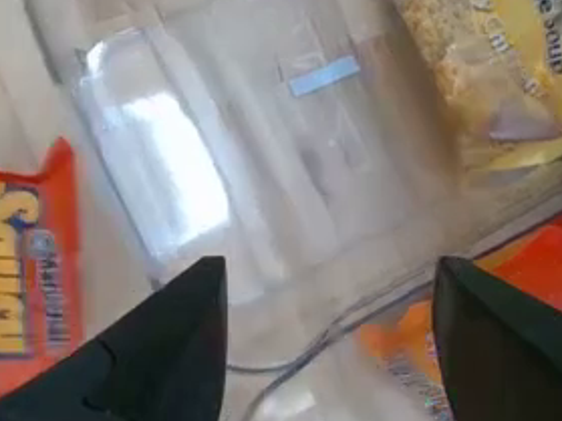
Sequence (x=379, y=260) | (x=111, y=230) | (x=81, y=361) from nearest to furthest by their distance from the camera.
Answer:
(x=81, y=361)
(x=111, y=230)
(x=379, y=260)

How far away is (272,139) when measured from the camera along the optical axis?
0.338 meters

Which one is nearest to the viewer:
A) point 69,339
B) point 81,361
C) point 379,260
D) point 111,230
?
point 81,361

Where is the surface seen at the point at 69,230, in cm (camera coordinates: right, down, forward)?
(-8.9, 0.8, 27.3)

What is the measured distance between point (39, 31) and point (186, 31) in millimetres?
72

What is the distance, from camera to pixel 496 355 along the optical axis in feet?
0.268

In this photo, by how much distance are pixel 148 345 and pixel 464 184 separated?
1.015ft

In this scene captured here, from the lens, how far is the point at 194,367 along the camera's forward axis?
0.263ft

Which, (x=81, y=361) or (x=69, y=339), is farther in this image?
(x=69, y=339)

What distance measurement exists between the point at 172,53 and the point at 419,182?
0.149 m

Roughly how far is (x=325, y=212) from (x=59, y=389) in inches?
11.13

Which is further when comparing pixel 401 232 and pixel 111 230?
pixel 401 232

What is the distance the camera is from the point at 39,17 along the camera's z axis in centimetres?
31.2

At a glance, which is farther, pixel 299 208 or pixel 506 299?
pixel 299 208

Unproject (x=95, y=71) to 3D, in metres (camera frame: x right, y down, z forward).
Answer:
(-0.092, -0.069, 0.317)

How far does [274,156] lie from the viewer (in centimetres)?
33.8

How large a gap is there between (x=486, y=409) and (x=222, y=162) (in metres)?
0.256

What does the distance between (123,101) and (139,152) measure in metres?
0.026

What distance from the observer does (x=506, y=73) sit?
30.8cm

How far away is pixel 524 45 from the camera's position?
29.8cm

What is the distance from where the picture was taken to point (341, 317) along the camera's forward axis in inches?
13.32

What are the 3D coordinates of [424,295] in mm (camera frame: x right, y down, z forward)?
(76, 45, 352)

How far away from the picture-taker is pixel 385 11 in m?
0.361
